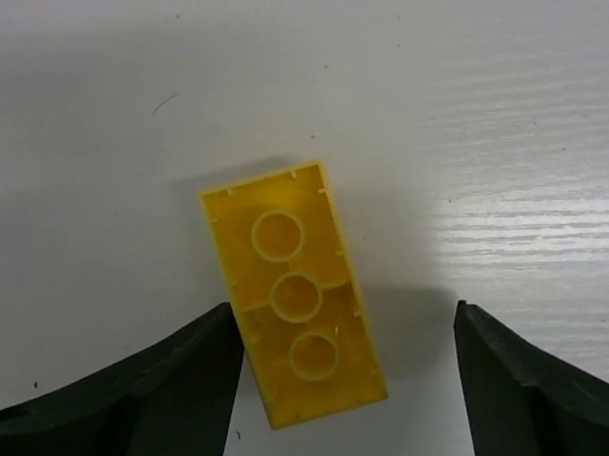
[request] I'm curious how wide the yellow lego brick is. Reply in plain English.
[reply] Edge to edge, the yellow lego brick spans 0.030 meters.
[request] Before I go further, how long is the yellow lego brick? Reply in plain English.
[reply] The length of the yellow lego brick is about 0.062 meters.
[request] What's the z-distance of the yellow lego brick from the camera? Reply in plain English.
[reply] The z-distance from the camera to the yellow lego brick is 0.125 meters.
